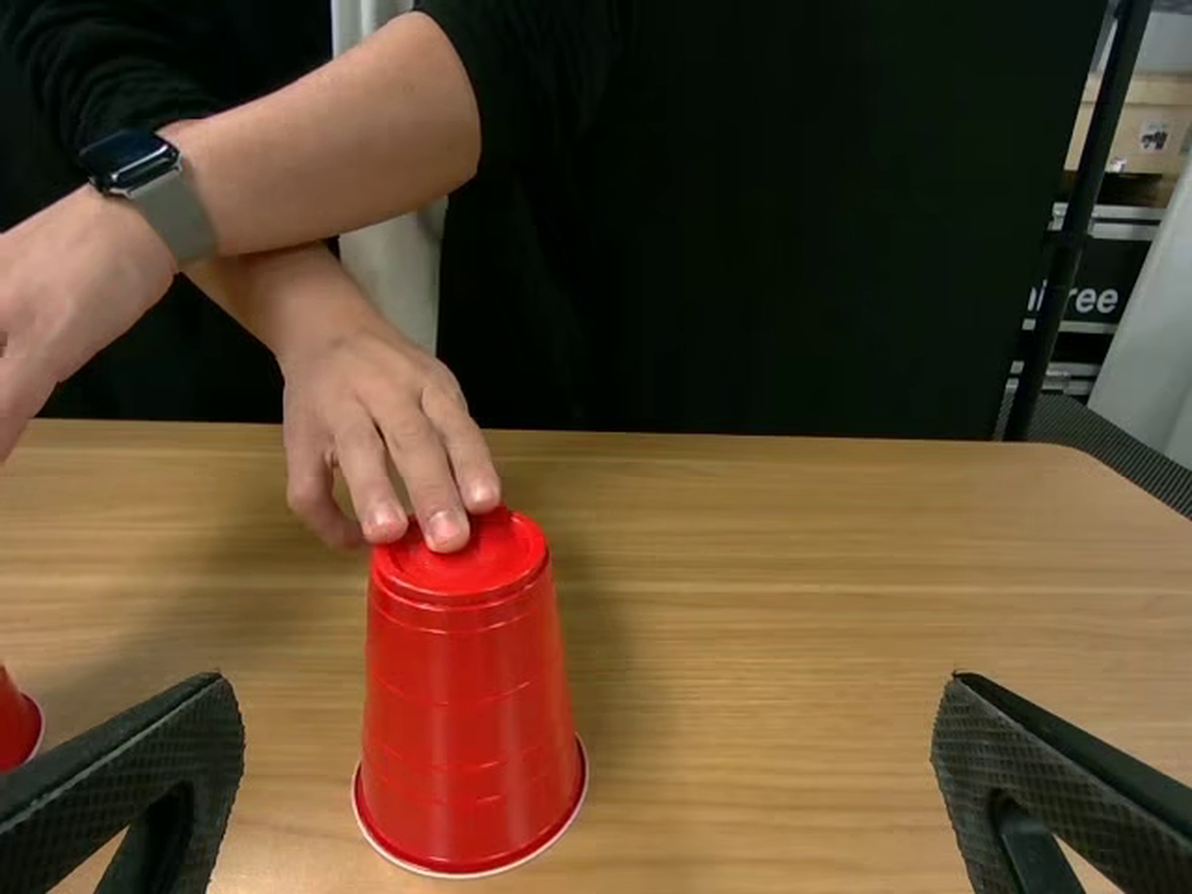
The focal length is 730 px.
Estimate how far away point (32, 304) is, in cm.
27.7
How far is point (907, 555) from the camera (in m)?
0.47
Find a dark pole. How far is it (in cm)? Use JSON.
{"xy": [1110, 97], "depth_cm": 87.4}
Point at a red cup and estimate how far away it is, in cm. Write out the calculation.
Position in the image: (470, 783)
Edge pixels: (366, 714), (565, 678)
Size in the image = sqrt((565 - 366)^2 + (714 - 678)^2) = 202 px
Real size: about 7.5 cm
Depth = focal length * real size / size in the image = 730 * 7.5 / 202 = 27.1 cm
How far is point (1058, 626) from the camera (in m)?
0.41
